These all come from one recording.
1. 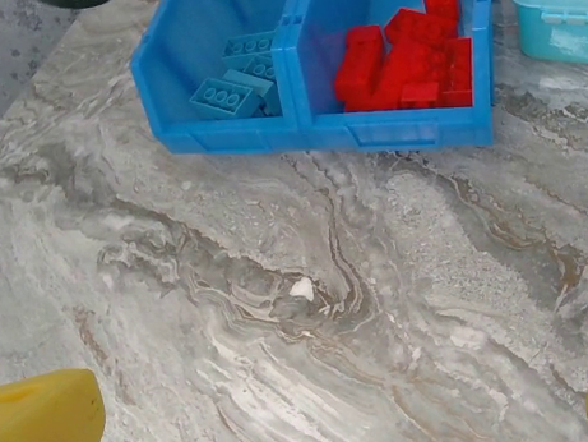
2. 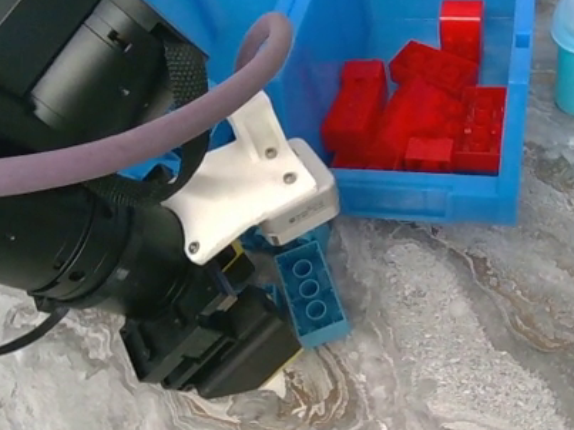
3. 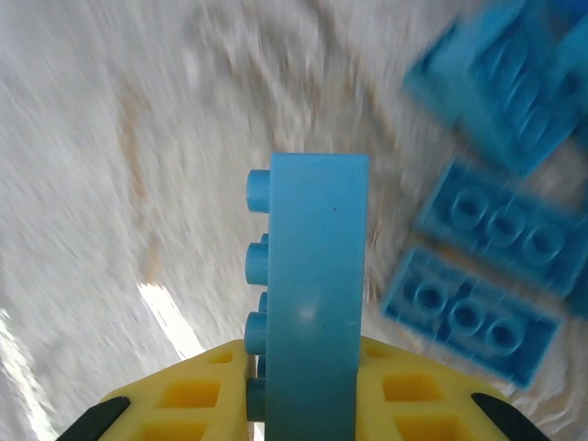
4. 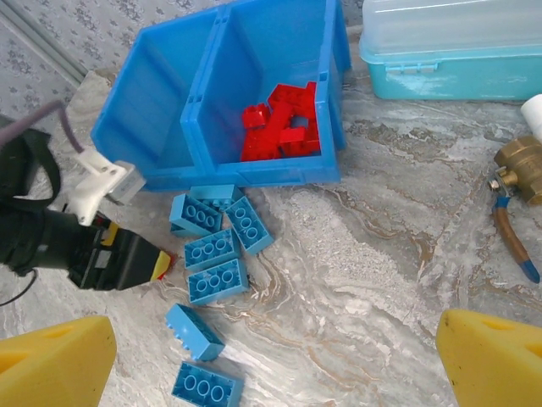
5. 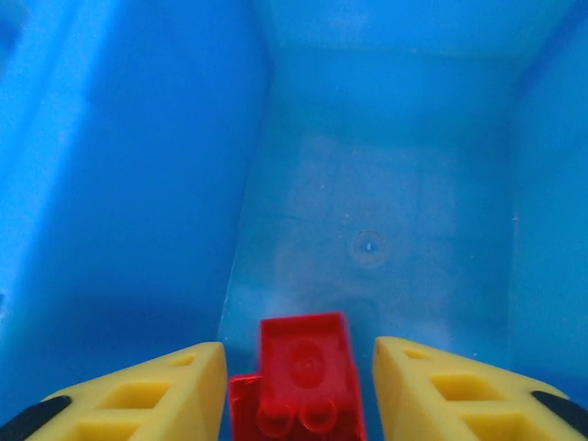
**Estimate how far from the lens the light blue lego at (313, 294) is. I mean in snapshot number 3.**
7.2 centimeters

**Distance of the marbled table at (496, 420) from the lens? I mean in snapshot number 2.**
29.7 centimeters

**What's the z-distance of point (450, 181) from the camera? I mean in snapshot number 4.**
34.1 centimeters

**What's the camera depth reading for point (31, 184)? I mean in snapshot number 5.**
6.9 centimeters

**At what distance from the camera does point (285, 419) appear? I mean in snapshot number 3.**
7.2 centimeters

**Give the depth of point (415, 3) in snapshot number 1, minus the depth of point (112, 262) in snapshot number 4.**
16.1 centimeters

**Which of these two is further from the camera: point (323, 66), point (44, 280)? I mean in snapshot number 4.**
point (44, 280)

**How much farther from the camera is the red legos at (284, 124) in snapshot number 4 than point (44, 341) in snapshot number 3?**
21.8 centimeters

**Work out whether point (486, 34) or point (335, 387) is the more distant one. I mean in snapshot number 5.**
point (486, 34)

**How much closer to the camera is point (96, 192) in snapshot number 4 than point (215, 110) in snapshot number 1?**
14.3 centimeters

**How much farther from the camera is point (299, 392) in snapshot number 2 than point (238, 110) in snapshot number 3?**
15.2 centimeters

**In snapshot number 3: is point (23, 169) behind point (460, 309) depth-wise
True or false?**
true

